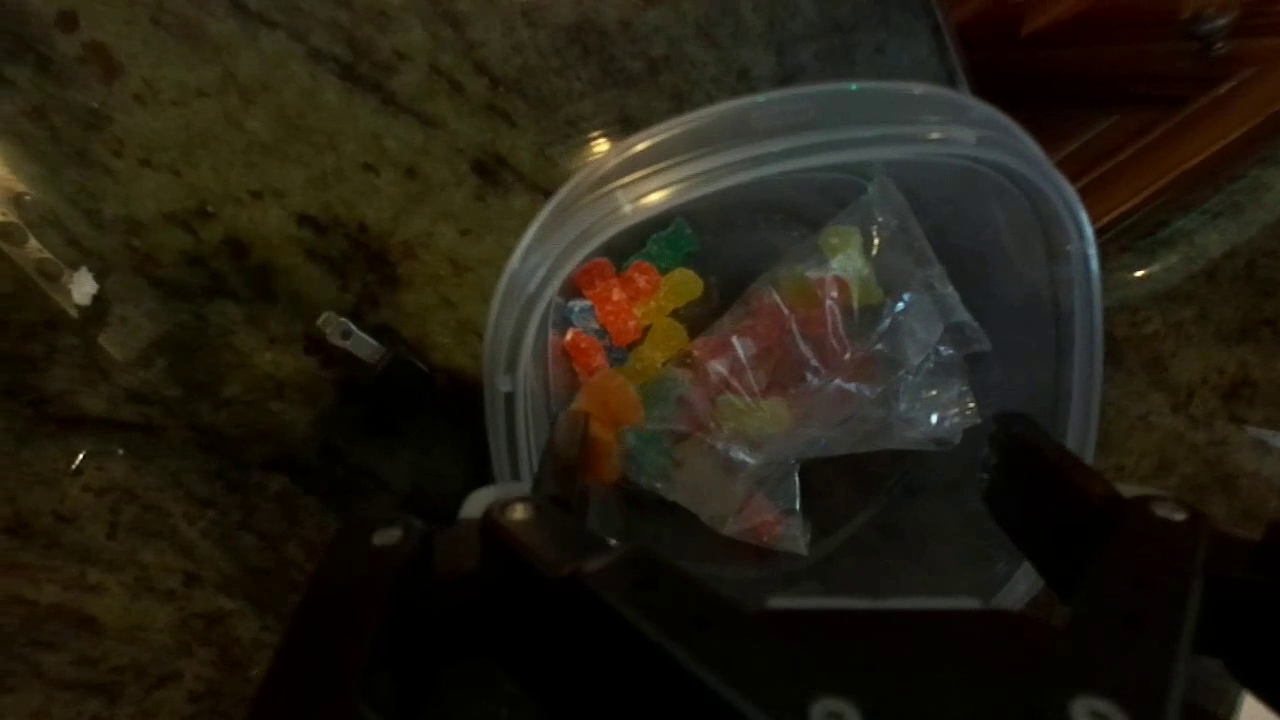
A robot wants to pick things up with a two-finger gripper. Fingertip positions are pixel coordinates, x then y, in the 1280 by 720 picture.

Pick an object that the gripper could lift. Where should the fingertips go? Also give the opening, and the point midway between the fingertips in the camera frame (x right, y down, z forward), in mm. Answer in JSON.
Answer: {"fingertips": [[341, 375], [443, 323]], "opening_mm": 36, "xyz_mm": [-81, -4, 233]}

